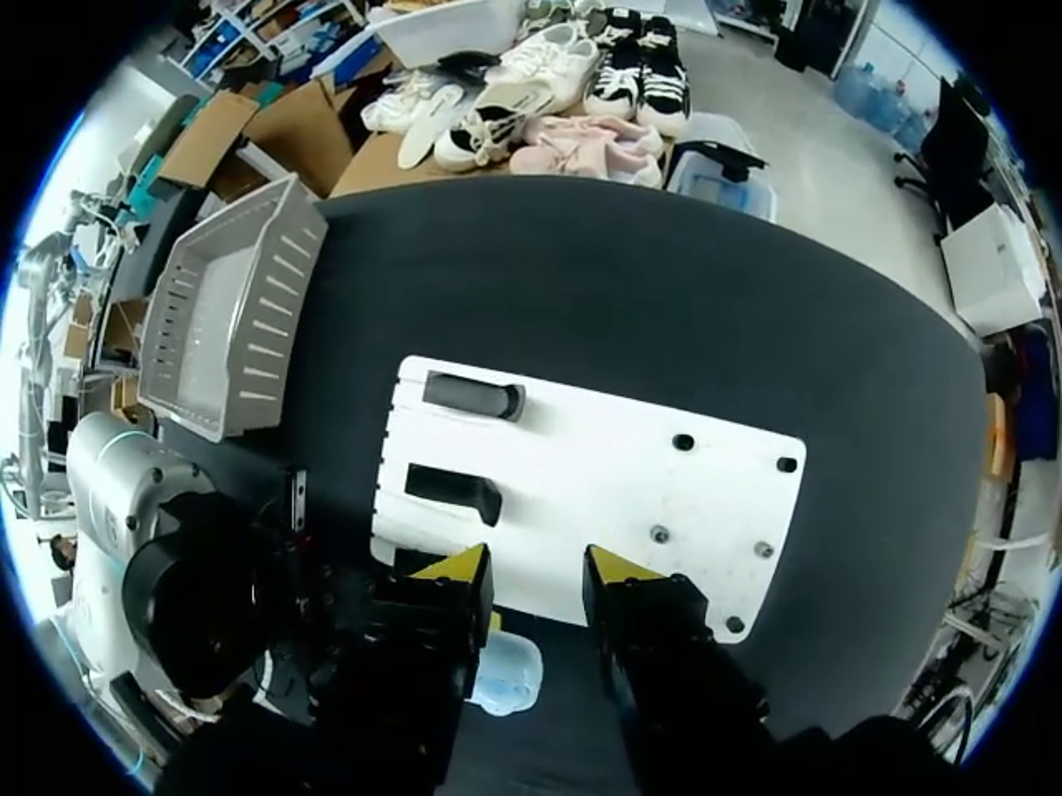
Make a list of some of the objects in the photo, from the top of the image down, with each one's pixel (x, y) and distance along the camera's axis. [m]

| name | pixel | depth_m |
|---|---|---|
| pink shoe | [643, 140] | 0.390 |
| pink shoe | [596, 156] | 0.399 |
| white plastic board | [707, 499] | 0.204 |
| translucent blue plastic object | [510, 667] | 0.092 |

